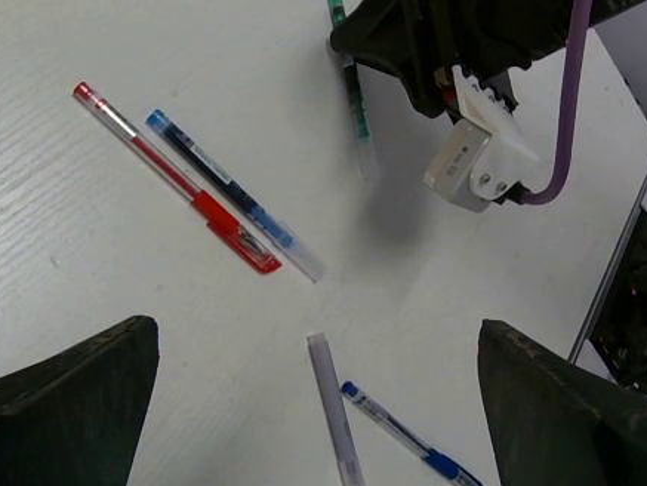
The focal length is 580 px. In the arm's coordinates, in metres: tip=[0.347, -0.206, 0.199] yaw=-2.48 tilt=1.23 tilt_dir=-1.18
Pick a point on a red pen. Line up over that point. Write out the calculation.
Red pen: pixel (225, 227)
Going straight down, the gripper lands at: (112, 373)
Offset right in the image: about 0.053 m
Offset up in the image: about 0.086 m
Image right, in the arm's axes = (cos(yaw), sin(yaw)) = (cos(-2.48), sin(-2.48)) = (-0.789, -0.614)
Image up, in the arm's axes = (-sin(yaw), cos(yaw)) = (0.614, -0.789)
Move = offset right * image right + offset up * image up = 0.053 * (-0.789, -0.614) + 0.086 * (0.614, -0.789) = (0.011, -0.100) m
New position = tip + move = (0.347, -0.206) + (0.011, -0.100) = (0.358, -0.306) m
Length of the move = sqrt(0.011^2 + (-0.100)^2) = 0.101 m
Lined up before the move (within 0.02 m)? 0.101 >= 0.02, so no
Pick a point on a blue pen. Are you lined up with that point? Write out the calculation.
Blue pen: pixel (437, 461)
Going straight down, the gripper lands at: (112, 373)
Offset right in the image: about 0.226 m
Offset up in the image: about -0.052 m
Image right, in the arm's axes = (cos(yaw), sin(yaw)) = (cos(-2.48), sin(-2.48)) = (-0.789, -0.614)
Image up, in the arm's axes = (-sin(yaw), cos(yaw)) = (0.614, -0.789)
Move = offset right * image right + offset up * image up = 0.226 * (-0.789, -0.614) + (-0.052) * (0.614, -0.789) = (-0.210, -0.098) m
New position = tip + move = (0.347, -0.206) + (-0.210, -0.098) = (0.137, -0.304) m
Length of the move = sqrt((-0.210)^2 + (-0.098)^2) = 0.232 m
Lined up (within 0.02 m)? 0.232 >= 0.02, so no
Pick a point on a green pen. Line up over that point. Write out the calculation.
Green pen: pixel (335, 0)
Going straight down, the gripper lands at: (112, 373)
Offset right in the image: about 0.126 m
Offset up in the image: about 0.273 m
Image right, in the arm's axes = (cos(yaw), sin(yaw)) = (cos(-2.48), sin(-2.48)) = (-0.789, -0.614)
Image up, in the arm's axes = (-sin(yaw), cos(yaw)) = (0.614, -0.789)
Move = offset right * image right + offset up * image up = 0.126 * (-0.789, -0.614) + 0.273 * (0.614, -0.789) = (0.068, -0.293) m
New position = tip + move = (0.347, -0.206) + (0.068, -0.293) = (0.415, -0.499) m
Length of the move = sqrt(0.068^2 + (-0.293)^2) = 0.301 m
Lined up before the move (within 0.02 m)? 0.301 >= 0.02, so no
